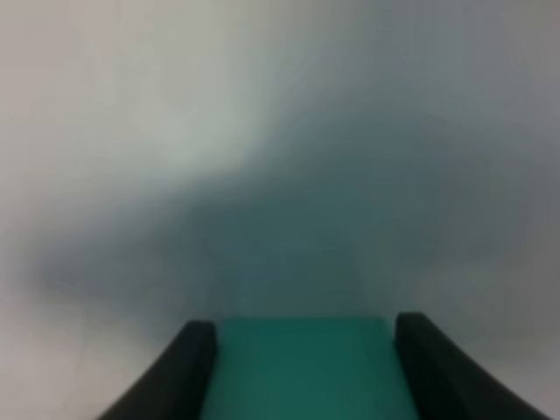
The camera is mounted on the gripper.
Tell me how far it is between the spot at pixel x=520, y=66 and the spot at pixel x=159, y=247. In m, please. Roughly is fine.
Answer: 0.09
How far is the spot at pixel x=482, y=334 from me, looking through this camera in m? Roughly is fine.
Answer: 0.11
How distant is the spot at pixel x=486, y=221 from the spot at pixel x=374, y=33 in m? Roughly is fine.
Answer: 0.05
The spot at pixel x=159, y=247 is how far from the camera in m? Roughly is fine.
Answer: 0.12
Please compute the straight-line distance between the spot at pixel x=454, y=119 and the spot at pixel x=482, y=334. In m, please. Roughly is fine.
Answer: 0.04
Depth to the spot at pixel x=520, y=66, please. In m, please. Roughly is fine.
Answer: 0.11
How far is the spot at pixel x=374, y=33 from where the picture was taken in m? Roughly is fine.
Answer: 0.11
